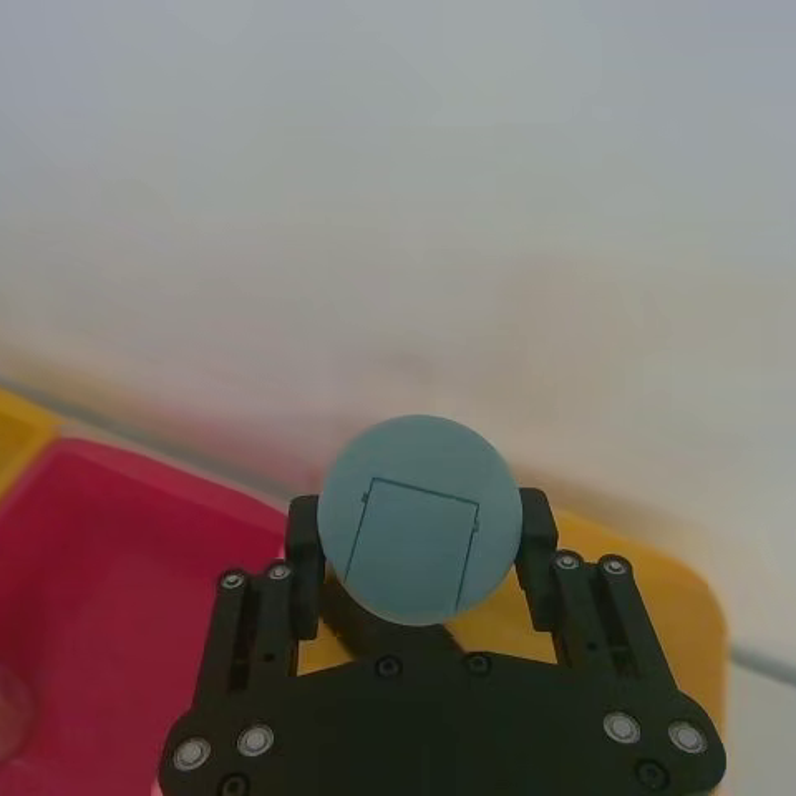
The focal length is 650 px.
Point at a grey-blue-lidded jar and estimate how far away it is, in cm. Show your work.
Pixel: (420, 506)
Opposite edges: (332, 564), (510, 470)
Size in the image = √((510 − 332)² + (564 − 470)²) = 201 px
True size ≈ 4.9 cm
Distance from the camera = focal length × true size / size in the image = 650 × 4.9 / 201 = 15.8 cm
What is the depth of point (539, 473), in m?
0.337
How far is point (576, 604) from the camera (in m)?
0.143
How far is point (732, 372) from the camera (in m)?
0.233
